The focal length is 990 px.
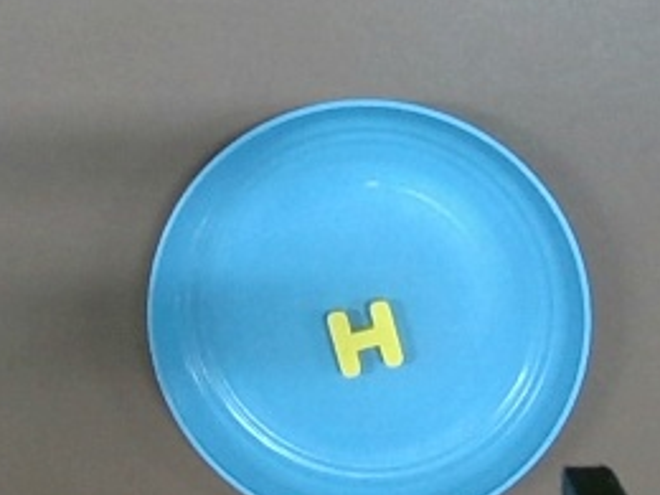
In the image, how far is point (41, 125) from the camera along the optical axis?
0.463 metres

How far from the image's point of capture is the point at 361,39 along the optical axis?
44.4 cm

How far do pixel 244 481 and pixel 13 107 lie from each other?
20.5 centimetres

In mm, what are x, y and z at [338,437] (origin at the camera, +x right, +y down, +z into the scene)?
(4, 87, 472)

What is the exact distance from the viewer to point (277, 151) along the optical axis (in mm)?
442

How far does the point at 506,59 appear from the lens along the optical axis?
1.447ft

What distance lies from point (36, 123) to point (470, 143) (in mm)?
204

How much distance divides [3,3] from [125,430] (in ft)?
0.696

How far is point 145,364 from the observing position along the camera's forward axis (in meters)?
0.482

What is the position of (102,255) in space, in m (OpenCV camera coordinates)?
(-0.108, 0.003, 0.473)

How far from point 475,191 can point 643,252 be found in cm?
8.4

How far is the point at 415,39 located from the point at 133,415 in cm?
22.5

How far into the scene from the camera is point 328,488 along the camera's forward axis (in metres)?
0.471

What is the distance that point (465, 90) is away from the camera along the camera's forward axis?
1.460ft

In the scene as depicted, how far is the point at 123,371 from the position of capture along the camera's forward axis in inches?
19.03

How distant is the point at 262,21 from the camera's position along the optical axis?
0.446m

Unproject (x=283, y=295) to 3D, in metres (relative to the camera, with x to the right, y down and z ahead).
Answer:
(-0.022, 0.021, 0.462)

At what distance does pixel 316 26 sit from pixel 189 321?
14.8cm
